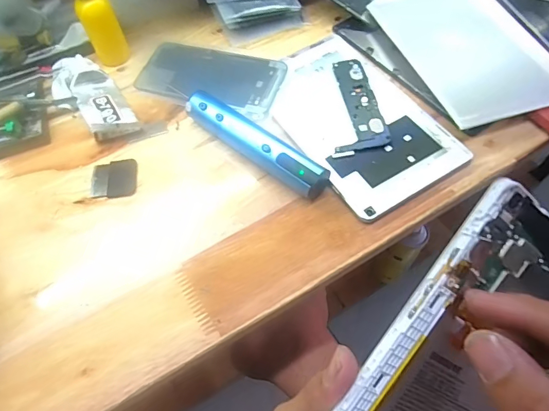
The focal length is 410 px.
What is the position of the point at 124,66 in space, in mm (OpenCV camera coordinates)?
(-165, -154, 442)

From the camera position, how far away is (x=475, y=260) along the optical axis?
17.6cm

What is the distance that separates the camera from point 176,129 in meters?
0.397

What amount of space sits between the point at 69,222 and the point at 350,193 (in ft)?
0.801

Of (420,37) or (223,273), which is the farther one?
(420,37)

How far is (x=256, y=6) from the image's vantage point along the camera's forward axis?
0.437 m

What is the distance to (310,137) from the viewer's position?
38.2 centimetres

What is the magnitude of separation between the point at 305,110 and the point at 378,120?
0.231 ft

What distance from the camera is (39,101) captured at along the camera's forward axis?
1.319ft

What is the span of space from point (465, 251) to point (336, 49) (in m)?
0.324

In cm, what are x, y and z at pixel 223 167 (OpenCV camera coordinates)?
(-4.7, -3.5, 37.2)

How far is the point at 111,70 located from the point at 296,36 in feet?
0.674

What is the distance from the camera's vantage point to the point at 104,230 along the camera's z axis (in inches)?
13.56

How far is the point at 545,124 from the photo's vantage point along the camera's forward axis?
368 millimetres

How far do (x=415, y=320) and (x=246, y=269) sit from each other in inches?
6.63

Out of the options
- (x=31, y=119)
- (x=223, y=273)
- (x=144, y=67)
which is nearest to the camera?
(x=223, y=273)

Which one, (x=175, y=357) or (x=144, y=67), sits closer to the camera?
(x=175, y=357)

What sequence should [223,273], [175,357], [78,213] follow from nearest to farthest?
[175,357] < [223,273] < [78,213]

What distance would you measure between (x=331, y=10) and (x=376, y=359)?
412 millimetres

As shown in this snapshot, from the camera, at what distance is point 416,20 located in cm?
43.6

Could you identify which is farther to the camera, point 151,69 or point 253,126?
point 151,69

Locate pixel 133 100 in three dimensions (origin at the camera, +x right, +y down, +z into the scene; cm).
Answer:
(-14.7, -10.9, 41.7)

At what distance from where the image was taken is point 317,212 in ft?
1.130
